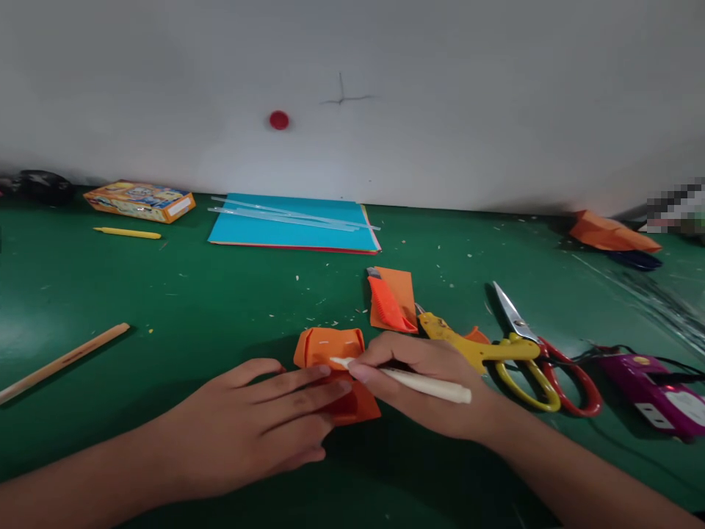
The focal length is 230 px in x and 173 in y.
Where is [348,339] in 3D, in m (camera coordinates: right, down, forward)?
(-0.005, 0.101, 0.242)

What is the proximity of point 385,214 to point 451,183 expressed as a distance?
0.172m

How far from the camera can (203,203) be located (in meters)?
0.442

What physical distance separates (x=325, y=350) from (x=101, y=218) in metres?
0.498

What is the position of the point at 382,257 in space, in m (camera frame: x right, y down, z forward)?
(0.051, -0.017, 0.445)

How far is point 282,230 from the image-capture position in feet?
1.411

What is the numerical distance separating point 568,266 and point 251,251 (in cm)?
62.4

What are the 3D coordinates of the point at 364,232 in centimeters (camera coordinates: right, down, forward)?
(2.0, -8.5, 48.4)

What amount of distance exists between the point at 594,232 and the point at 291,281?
2.289 feet

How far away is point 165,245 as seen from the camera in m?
0.343

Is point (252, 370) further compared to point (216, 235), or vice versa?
point (216, 235)

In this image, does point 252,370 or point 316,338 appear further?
point 316,338

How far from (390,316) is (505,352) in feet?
0.456

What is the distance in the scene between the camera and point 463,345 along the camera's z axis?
31.0 centimetres

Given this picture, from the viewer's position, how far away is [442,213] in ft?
2.122

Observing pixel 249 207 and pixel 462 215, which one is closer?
pixel 249 207

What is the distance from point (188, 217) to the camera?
406 mm

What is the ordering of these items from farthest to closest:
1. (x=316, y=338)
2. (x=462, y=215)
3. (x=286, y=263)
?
(x=462, y=215) > (x=286, y=263) > (x=316, y=338)

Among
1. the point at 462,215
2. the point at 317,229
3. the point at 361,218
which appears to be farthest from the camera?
the point at 462,215

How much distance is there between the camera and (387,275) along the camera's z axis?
0.405 m

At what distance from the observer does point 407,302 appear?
0.375 m

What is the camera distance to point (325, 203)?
0.545m

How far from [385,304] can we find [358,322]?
51 mm
